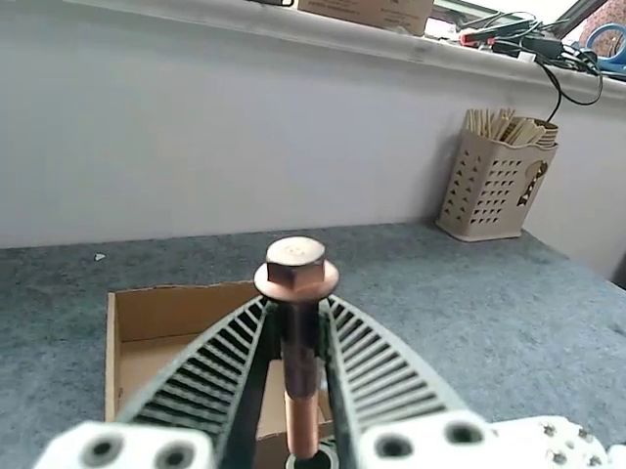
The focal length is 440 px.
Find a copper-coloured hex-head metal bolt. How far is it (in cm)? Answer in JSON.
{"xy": [296, 276], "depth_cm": 11.0}
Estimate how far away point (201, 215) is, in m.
0.535
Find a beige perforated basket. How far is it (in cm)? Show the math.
Pixel: (496, 180)
Opposite edges: (480, 239), (508, 144)
Size in the image = sqrt((508 - 480)^2 + (239 - 144)^2) = 99 px
Physical size: about 15.5 cm
Depth = focal length * physical size / size in the image = 440 * 15.5 / 99 = 68.9 cm
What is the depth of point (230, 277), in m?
0.479
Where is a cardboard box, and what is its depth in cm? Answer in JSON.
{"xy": [153, 322], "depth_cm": 37.4}
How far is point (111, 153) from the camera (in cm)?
45.5
